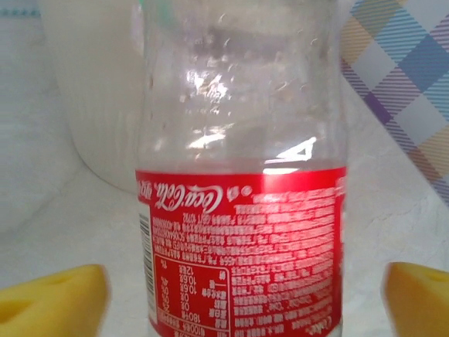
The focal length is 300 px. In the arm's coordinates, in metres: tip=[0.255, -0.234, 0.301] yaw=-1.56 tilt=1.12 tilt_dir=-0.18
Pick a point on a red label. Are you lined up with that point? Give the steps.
Red label: pixel (240, 235)
Spot straight below the gripper: (245, 280)
Gap right in the picture ≈ -0.011 m
Gap up in the picture ≈ 0.003 m
Picture right, in the arm's axes = (cos(yaw), sin(yaw)) = (cos(-1.56), sin(-1.56)) = (0.011, -1.000)
Picture up, in the arm's axes = (-sin(yaw), cos(yaw)) = (1.000, 0.011)
Move = gap right × picture right + gap up × picture up = -0.011 × (0.011, -1.000) + 0.003 × (1.000, 0.011) = (0.003, 0.011) m
Target = tip + move = (0.255, -0.234) + (0.003, 0.011) = (0.258, -0.223) m
Distance to move = √(0.003² + 0.011²) = 0.011 m
Lined up (within 0.02 m)? 0.011 < 0.02, so yes
